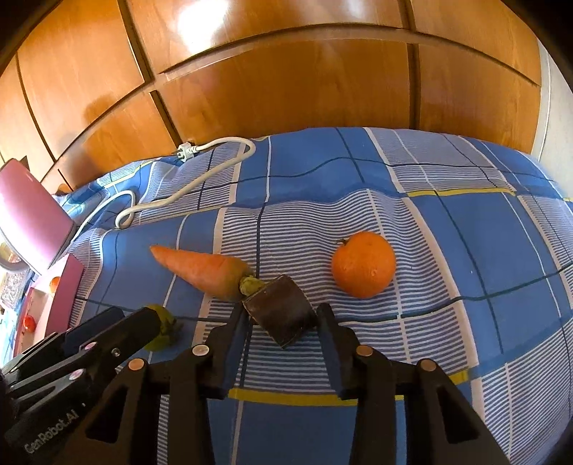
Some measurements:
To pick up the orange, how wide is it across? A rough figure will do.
Roughly 4 centimetres.
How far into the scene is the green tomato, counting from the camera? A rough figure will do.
Approximately 12 centimetres.
